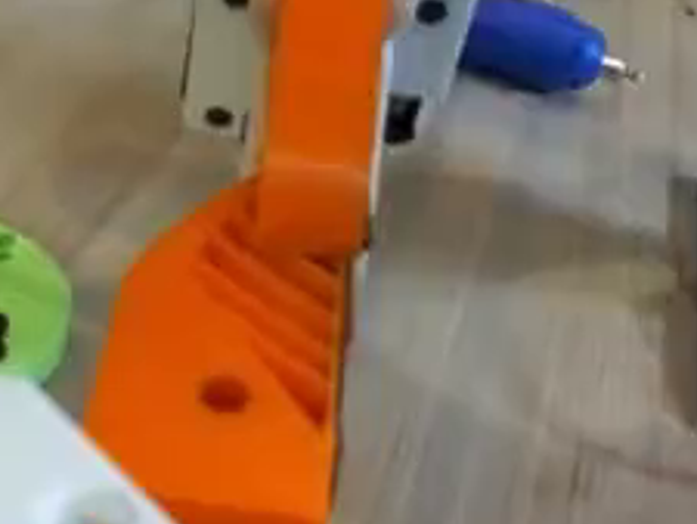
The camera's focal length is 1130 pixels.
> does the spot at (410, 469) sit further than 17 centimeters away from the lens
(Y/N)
Y
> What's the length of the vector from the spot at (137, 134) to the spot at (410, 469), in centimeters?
Approximately 21.1 centimeters
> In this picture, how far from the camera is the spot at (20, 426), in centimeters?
Approximately 12.4 centimeters
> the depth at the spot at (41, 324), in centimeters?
Approximately 36.7 centimeters
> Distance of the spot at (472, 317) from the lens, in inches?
Approximately 18.4 inches
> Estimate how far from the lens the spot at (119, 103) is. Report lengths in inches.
Approximately 20.7 inches
